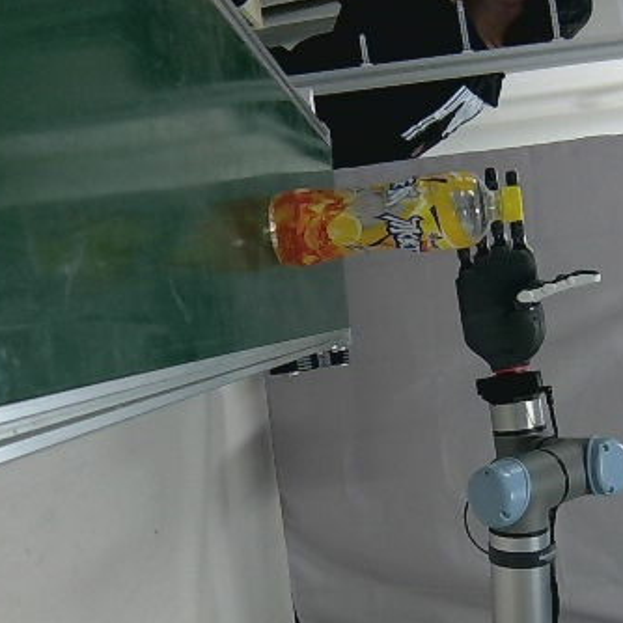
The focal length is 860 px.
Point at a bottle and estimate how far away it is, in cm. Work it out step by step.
Position in the image: (450, 209)
Opposite edges: (391, 184), (398, 249)
Span in pixels = √((398 − 391)² + (249 − 184)²) = 65 px
Physical span ≈ 5.9 cm
Distance = focal length × physical span ÷ span in pixels = 860 × 5.9 ÷ 65 = 78.1 cm
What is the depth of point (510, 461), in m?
1.023
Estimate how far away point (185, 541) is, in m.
1.036
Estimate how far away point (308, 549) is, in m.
1.567
